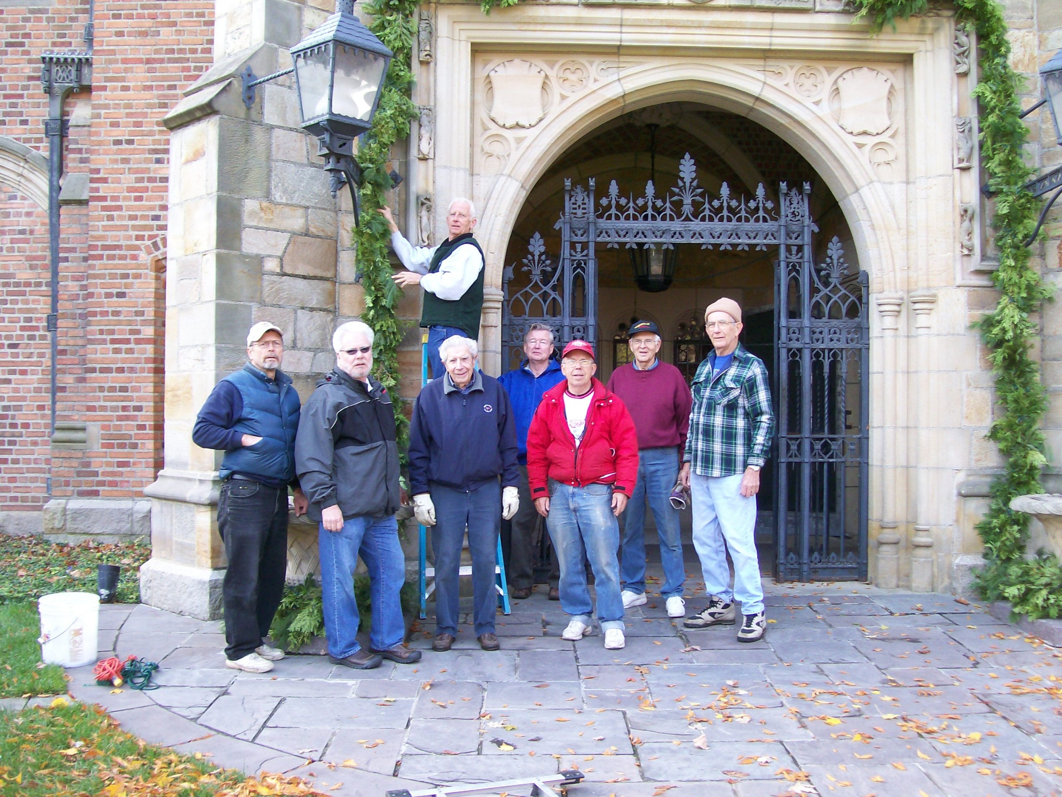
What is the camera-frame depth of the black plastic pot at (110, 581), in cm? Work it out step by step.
Opposite edges: (109, 564), (106, 603)
Physical span across the view ≈ 25.1 cm
Apparent span = √((109 - 106)² + (603 - 564)²) = 39 px
Focal length ≈ 860 px
Depth = focal length × physical span / apparent span = 860 × 25.1 / 39 = 553.5 cm
